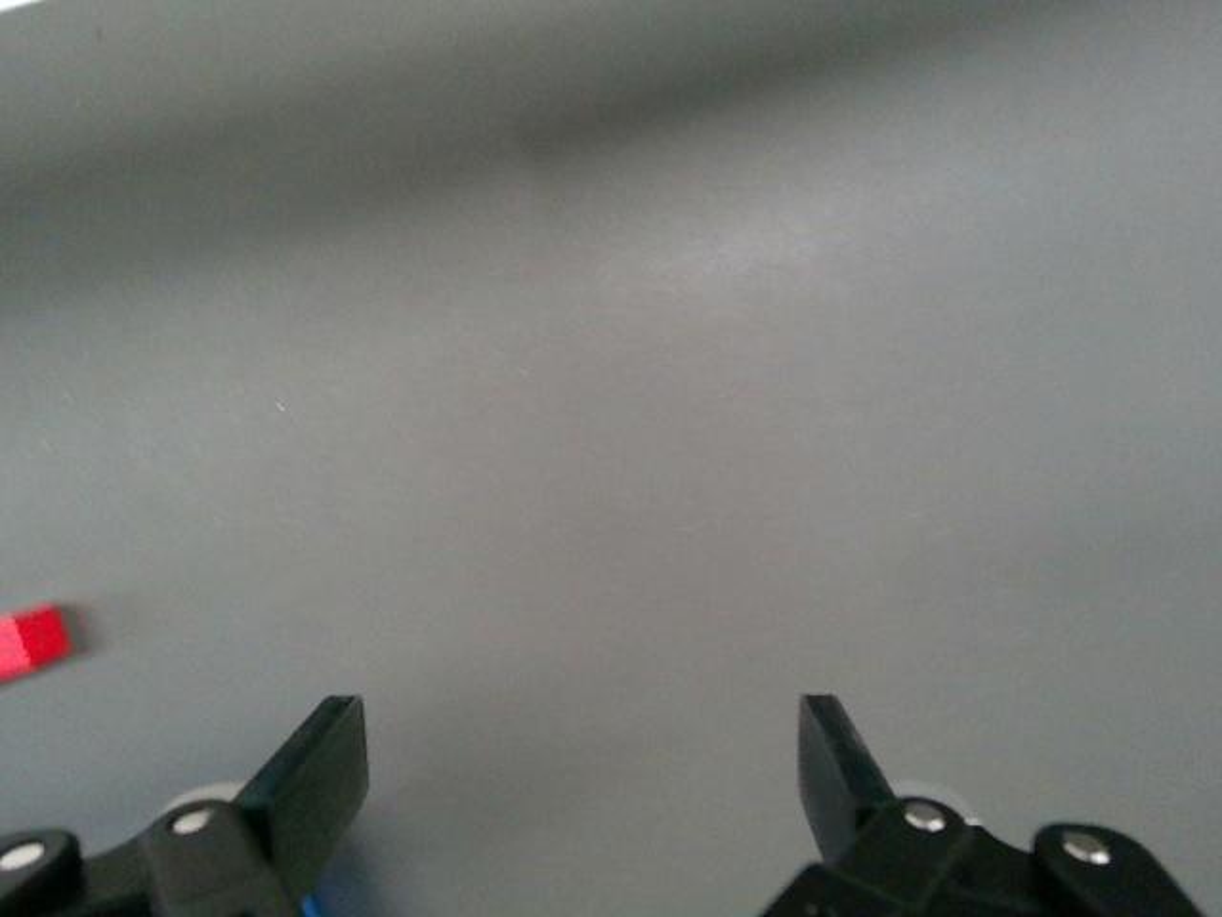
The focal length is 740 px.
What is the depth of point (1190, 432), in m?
0.530
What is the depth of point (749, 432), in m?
0.532
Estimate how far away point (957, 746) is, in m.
0.547
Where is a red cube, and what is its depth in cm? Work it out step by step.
Pixel: (35, 642)
Edge pixels: (24, 610), (37, 670)
Span in the image = √((37 − 24)² + (670 − 610)²) = 61 px
Physical span ≈ 4.3 cm
Depth = focal length × physical span ÷ span in the image = 740 × 4.3 ÷ 61 = 52.2 cm
